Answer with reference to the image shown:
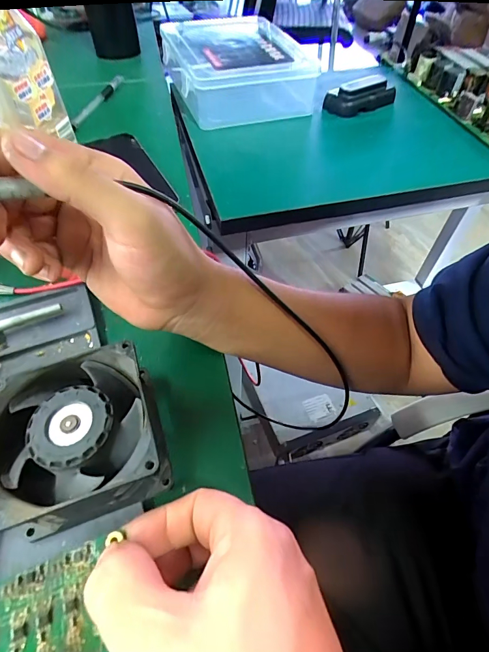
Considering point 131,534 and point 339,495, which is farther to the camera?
point 339,495

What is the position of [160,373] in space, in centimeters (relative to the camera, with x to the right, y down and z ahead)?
(-5.7, 3.3, 25.3)

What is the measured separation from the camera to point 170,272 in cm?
18.8

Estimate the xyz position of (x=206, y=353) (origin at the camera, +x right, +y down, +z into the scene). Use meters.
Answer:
(-0.027, 0.019, 0.260)

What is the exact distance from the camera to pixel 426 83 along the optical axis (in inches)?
22.37

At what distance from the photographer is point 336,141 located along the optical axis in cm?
51.1

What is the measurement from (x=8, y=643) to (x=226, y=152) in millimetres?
492

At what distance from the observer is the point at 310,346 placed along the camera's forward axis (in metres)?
0.273

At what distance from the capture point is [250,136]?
0.499 metres

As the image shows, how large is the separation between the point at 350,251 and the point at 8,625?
1363 mm

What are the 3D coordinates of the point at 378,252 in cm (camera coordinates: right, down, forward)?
(52.5, -28.8, 144.6)

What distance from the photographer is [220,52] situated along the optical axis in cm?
49.2

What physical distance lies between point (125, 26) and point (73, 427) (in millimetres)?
749

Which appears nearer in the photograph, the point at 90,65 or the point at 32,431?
the point at 32,431

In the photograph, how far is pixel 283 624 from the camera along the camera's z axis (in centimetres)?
10.4

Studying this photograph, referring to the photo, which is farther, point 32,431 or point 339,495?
point 339,495

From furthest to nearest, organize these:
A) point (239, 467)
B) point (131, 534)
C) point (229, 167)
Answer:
point (229, 167)
point (239, 467)
point (131, 534)

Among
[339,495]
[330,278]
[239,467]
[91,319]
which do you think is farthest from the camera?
[330,278]

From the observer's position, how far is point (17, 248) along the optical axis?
18.3 centimetres

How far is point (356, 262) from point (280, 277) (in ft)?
0.961

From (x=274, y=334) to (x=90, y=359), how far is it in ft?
0.381

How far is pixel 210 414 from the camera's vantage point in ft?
0.768

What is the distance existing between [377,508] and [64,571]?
1.091ft
